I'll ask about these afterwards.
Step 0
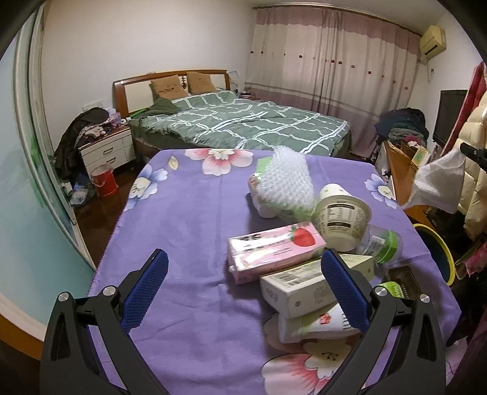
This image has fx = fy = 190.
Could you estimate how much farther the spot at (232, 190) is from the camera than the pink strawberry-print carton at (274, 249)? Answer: approximately 15.2 centimetres
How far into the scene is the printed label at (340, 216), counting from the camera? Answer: approximately 23.2 centimetres
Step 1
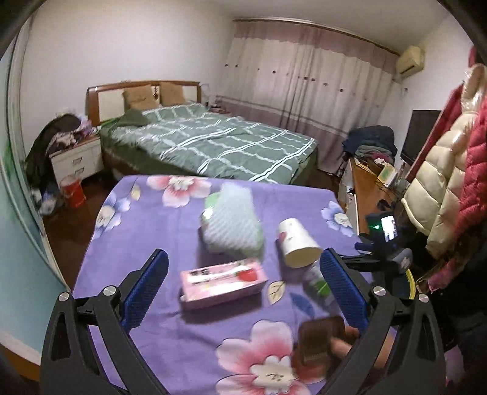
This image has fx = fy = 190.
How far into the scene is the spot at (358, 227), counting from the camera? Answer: approximately 82.7 centimetres
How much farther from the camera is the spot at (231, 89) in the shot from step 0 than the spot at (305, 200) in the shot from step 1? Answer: 247.5 centimetres
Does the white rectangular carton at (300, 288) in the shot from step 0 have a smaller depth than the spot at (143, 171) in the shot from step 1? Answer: yes
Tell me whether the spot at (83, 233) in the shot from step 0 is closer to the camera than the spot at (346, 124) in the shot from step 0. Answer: yes
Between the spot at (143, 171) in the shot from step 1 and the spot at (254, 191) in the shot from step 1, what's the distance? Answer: approximately 108.1 centimetres
